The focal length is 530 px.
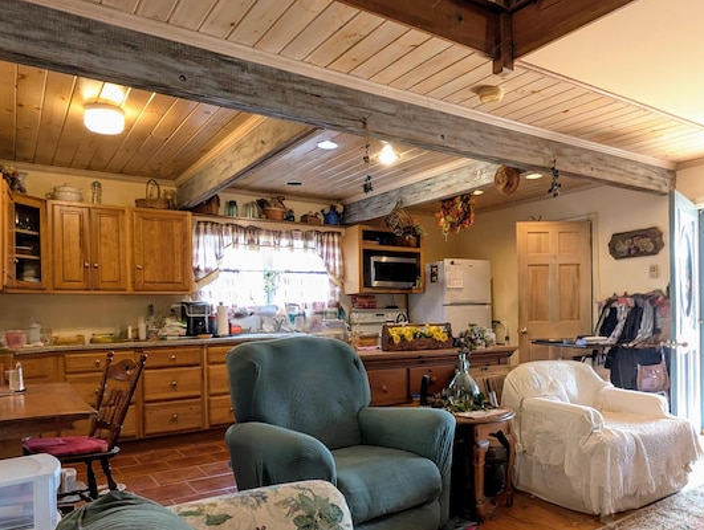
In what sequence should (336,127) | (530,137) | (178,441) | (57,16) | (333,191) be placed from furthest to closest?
(333,191) > (178,441) > (530,137) > (336,127) > (57,16)

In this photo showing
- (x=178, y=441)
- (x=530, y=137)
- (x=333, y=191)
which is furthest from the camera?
(x=333, y=191)

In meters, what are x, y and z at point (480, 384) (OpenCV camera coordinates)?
(0.85, 0.79, 3.46)

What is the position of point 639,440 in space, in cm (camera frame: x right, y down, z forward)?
(164, 100, 295)

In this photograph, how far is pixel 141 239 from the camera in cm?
499

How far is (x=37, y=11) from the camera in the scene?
210 centimetres

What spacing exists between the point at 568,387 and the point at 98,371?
3708 mm

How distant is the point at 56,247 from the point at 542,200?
4.94 meters

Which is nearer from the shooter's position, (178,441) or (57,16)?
(57,16)

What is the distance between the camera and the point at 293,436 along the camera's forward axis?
2.22 meters

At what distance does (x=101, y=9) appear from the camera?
218 centimetres

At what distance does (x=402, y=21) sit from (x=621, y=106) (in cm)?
176

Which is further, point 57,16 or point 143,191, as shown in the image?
point 143,191

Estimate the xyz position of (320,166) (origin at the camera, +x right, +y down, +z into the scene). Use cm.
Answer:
(-28, -88, 480)

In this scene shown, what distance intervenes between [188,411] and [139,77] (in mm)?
3375

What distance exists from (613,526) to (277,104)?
2.78 metres

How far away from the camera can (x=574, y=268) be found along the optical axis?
545 centimetres

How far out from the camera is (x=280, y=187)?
18.7 ft

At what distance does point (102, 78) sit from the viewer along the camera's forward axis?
226 cm

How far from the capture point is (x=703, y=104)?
3.21 meters

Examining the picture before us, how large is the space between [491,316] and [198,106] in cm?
452

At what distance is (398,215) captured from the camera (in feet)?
13.3

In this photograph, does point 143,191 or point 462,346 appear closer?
point 462,346
